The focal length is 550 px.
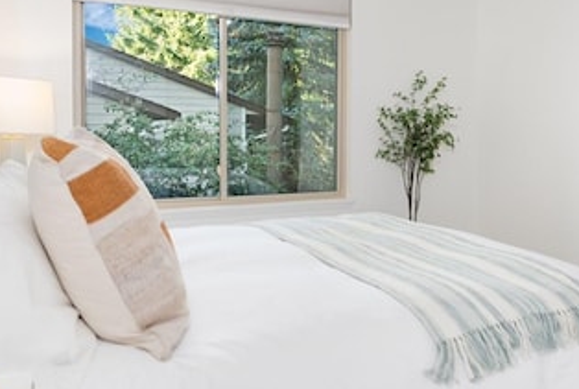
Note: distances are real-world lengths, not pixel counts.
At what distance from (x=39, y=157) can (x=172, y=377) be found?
0.55 meters

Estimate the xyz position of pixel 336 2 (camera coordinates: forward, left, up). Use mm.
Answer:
(3811, -343, 1383)

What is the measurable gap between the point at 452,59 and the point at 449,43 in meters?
0.14

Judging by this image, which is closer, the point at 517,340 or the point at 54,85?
the point at 517,340

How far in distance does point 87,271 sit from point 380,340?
0.67 m

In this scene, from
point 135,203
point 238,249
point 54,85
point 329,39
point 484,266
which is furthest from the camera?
point 329,39

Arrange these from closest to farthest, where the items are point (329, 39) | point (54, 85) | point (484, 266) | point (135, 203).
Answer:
1. point (135, 203)
2. point (484, 266)
3. point (54, 85)
4. point (329, 39)

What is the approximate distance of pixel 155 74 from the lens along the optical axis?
11.7 ft

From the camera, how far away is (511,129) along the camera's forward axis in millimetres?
3969

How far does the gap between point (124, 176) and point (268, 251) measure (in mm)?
830

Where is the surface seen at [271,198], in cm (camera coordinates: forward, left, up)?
(390, 11, -1)

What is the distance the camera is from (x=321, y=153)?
404 cm

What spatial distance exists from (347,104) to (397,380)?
2.88 meters

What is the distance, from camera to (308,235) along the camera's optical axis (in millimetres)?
2285

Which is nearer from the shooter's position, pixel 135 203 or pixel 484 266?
pixel 135 203

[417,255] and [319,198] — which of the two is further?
[319,198]

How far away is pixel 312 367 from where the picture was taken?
1253mm

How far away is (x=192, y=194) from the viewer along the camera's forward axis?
3738 millimetres

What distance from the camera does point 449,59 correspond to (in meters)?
4.19

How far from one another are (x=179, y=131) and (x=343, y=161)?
3.92 ft

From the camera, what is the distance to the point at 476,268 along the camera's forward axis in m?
1.73

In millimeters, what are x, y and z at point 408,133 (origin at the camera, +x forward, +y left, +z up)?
(3981, -890, 457)

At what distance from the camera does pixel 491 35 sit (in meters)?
4.12
